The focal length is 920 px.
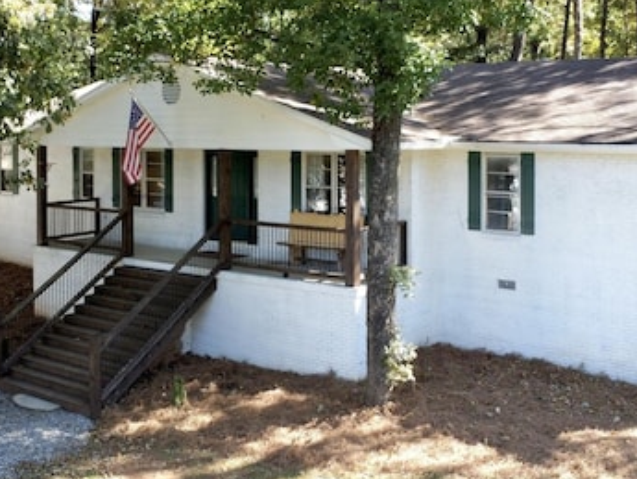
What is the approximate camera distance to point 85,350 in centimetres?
1427

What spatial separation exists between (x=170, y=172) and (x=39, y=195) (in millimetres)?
2478

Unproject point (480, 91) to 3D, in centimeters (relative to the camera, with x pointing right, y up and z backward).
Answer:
(302, 275, -1723)

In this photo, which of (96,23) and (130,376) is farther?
(96,23)

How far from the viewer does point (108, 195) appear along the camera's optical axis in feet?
61.6

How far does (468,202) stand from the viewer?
48.9ft

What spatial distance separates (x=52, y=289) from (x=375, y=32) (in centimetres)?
942

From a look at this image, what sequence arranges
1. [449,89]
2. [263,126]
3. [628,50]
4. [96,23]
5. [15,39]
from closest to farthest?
[15,39] < [263,126] < [449,89] < [96,23] < [628,50]

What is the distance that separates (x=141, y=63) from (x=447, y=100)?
6.30 metres

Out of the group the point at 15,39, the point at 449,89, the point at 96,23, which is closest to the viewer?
the point at 15,39

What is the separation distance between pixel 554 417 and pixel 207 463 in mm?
4488

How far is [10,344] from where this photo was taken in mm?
15136

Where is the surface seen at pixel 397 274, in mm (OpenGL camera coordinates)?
(1011, -448, -11730)

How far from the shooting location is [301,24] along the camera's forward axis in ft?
36.5

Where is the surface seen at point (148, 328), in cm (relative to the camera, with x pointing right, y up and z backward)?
(-269, -140, -1453)

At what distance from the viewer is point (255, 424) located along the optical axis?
39.5ft

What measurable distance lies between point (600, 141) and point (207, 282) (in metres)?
6.42

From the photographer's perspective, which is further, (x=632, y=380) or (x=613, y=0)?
(x=613, y=0)

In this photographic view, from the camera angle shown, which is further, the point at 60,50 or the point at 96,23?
the point at 96,23

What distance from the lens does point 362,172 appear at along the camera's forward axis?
15.3 meters

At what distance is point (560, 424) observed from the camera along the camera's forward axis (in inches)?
456

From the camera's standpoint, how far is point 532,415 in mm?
11881

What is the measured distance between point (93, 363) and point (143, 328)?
70.7 inches
